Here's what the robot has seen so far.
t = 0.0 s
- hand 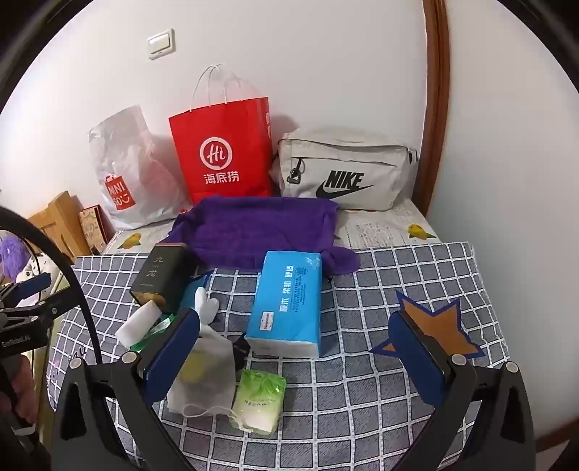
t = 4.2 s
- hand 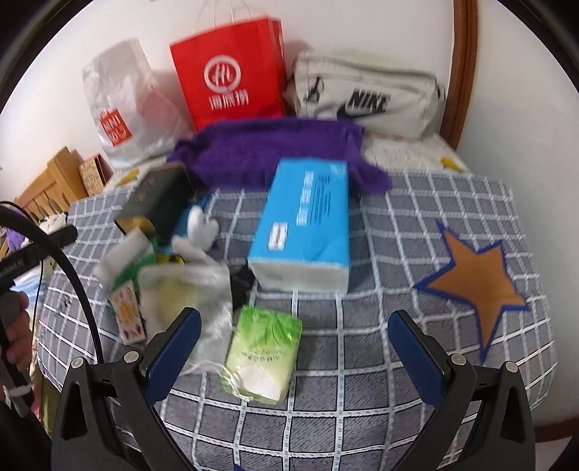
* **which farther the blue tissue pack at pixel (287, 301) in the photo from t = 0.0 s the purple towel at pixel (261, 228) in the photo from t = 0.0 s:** The purple towel
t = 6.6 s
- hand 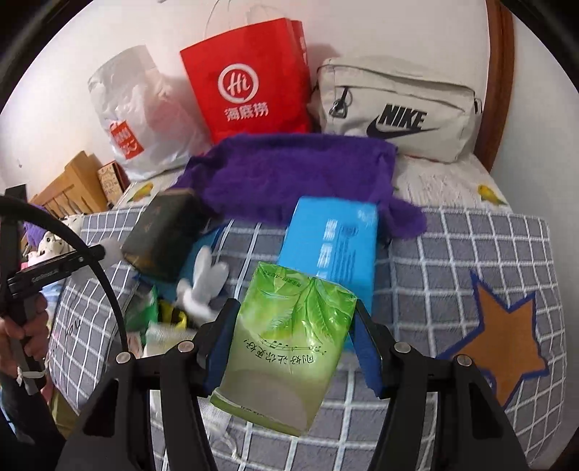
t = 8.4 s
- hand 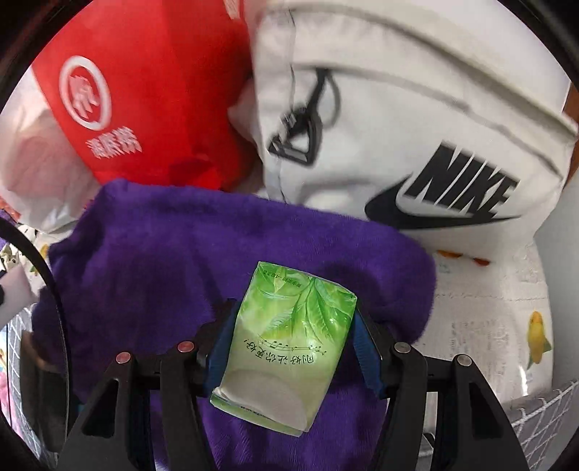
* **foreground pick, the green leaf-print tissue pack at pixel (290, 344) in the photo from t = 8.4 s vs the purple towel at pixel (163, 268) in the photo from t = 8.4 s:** The green leaf-print tissue pack
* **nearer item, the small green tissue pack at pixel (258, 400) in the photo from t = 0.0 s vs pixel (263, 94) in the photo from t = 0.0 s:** The small green tissue pack at pixel (258, 400) in the photo from t = 0.0 s
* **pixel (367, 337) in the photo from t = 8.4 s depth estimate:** 9 centimeters
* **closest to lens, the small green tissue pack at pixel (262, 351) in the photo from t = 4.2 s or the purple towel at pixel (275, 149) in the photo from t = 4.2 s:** The small green tissue pack
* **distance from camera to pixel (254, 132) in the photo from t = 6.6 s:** 42 centimeters
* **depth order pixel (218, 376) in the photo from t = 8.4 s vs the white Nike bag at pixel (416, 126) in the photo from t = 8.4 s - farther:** The white Nike bag at pixel (416, 126) in the photo from t = 8.4 s
